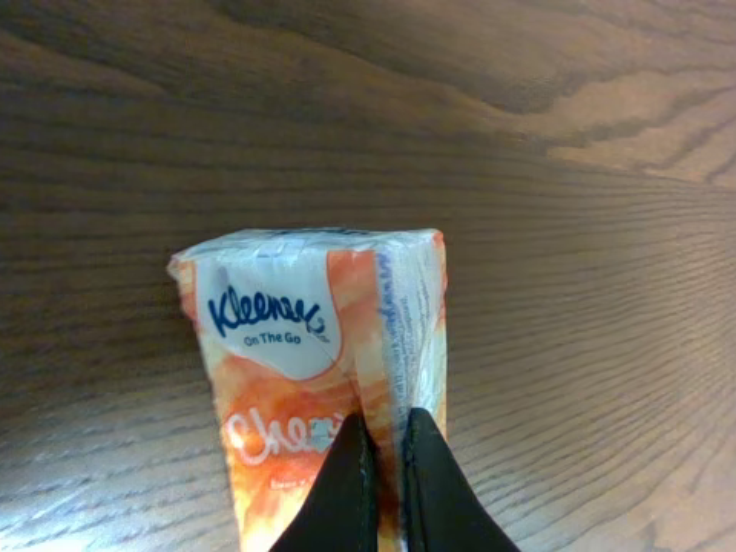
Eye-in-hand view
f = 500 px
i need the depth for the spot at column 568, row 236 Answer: Somewhere near 0.200 meters.
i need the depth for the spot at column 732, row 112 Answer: Somewhere near 0.287 meters.
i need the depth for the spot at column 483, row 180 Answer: Somewhere near 0.170 meters.
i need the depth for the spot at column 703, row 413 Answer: Somewhere near 0.290 meters.
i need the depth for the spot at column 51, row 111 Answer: Somewhere near 0.098 meters.
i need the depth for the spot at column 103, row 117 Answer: Somewhere near 0.104 meters.
